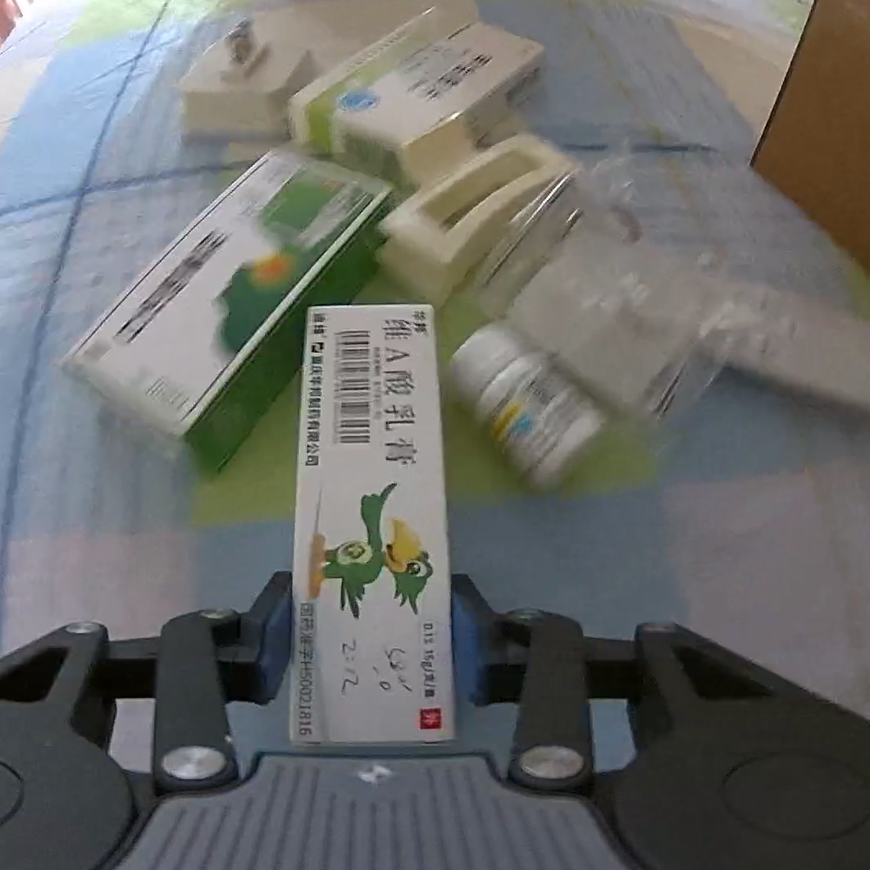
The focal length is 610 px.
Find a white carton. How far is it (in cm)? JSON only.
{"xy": [370, 676], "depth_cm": 12.9}
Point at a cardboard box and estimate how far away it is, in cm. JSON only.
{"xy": [197, 347], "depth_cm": 17.7}
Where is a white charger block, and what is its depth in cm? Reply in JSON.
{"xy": [438, 236], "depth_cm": 19.9}
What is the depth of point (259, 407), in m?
0.19
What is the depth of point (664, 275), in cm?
19.2
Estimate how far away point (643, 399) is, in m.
0.17
